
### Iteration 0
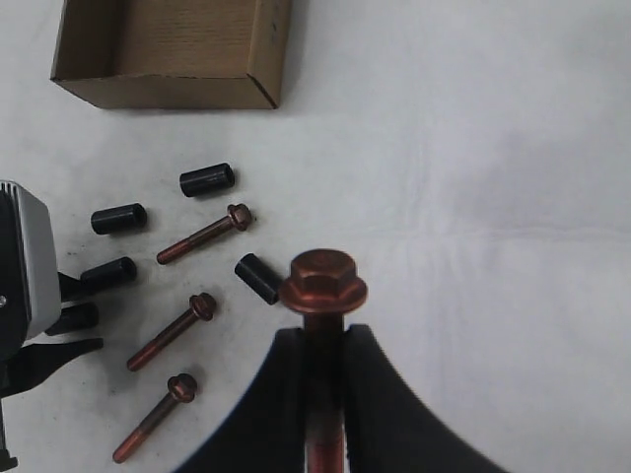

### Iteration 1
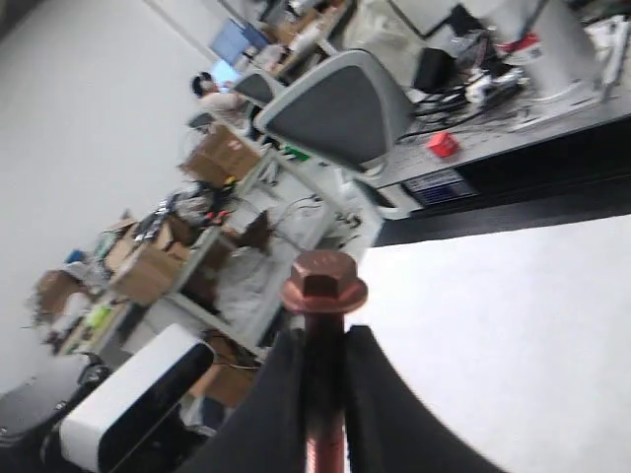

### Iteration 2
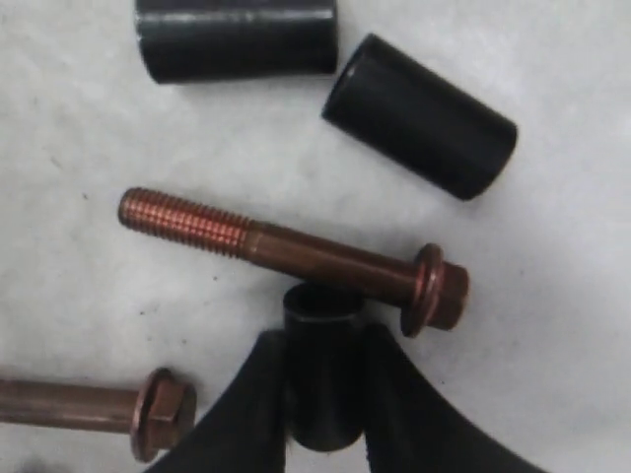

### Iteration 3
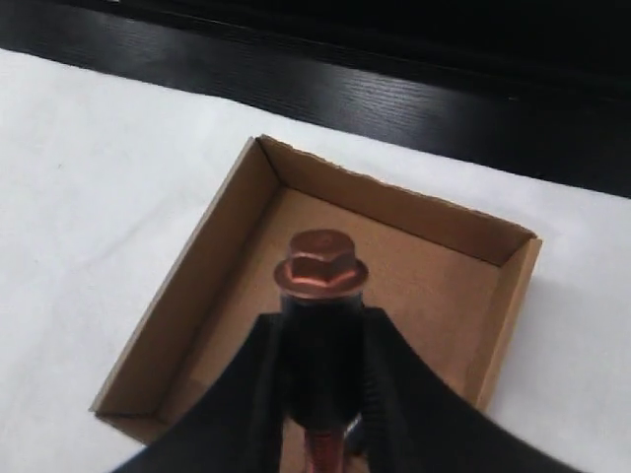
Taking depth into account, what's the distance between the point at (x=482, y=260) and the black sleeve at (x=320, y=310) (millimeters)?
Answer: 199
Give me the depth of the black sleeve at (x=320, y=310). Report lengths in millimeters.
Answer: 96
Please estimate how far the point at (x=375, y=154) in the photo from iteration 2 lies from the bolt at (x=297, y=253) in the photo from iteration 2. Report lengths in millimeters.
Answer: 30
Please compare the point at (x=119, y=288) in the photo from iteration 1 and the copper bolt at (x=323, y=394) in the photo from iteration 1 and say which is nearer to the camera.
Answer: copper bolt at (x=323, y=394) in the photo from iteration 1
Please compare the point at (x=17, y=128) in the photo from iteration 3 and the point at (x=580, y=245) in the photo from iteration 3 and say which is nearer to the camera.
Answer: point at (x=580, y=245) in the photo from iteration 3
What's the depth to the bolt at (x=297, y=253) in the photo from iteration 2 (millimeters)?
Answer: 101
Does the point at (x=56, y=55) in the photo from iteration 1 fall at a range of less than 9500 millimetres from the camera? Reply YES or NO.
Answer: YES.
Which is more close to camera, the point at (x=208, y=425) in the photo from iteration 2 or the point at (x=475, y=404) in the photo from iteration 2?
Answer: point at (x=208, y=425) in the photo from iteration 2
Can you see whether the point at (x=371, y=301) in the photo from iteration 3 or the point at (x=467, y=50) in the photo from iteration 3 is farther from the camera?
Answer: point at (x=467, y=50) in the photo from iteration 3
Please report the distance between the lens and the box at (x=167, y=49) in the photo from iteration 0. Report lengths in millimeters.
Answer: 387
